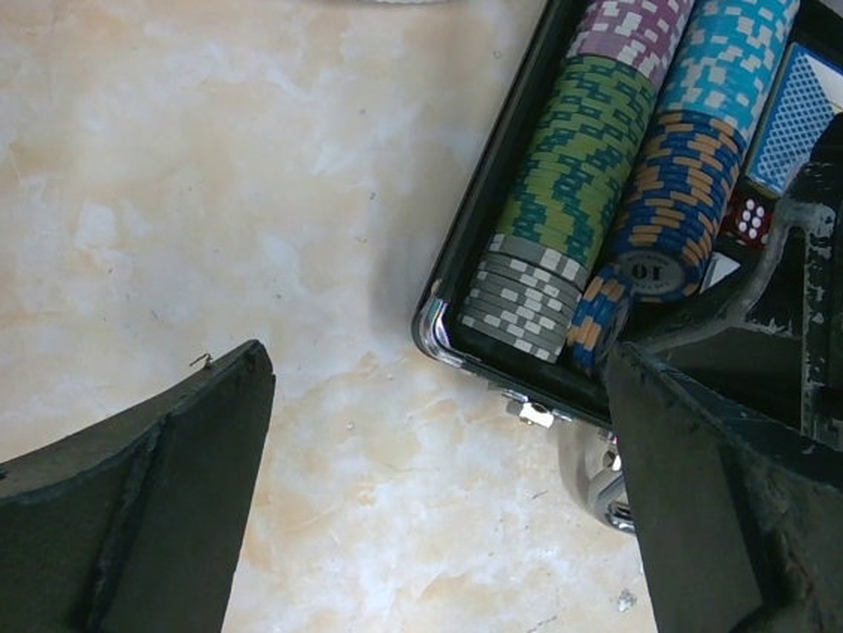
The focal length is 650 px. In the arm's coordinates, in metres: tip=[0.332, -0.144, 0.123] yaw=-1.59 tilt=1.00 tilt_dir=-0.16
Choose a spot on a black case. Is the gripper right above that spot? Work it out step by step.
Black case: at (482, 357)
Spot straight below the gripper: (379, 355)
Offset right in the picture ≈ 0.032 m
Offset up in the picture ≈ 0.000 m
Picture right, in the arm's axes = (cos(yaw), sin(yaw)) = (cos(-1.59), sin(-1.59)) = (-0.019, -1.000)
Picture up, in the arm's axes = (-sin(yaw), cos(yaw)) = (1.000, -0.019)
Move = offset right * picture right + offset up * picture up = 0.032 * (-0.019, -1.000) + 0.000 * (1.000, -0.019) = (-0.001, -0.032) m
Goal = tip + move = (0.332, -0.144) + (-0.001, -0.032) = (0.331, -0.176) m
Distance to move = sqrt((-0.001)^2 + (-0.032)^2) = 0.032 m
Lined up (within 0.02 m)? 0.032 >= 0.02, so no
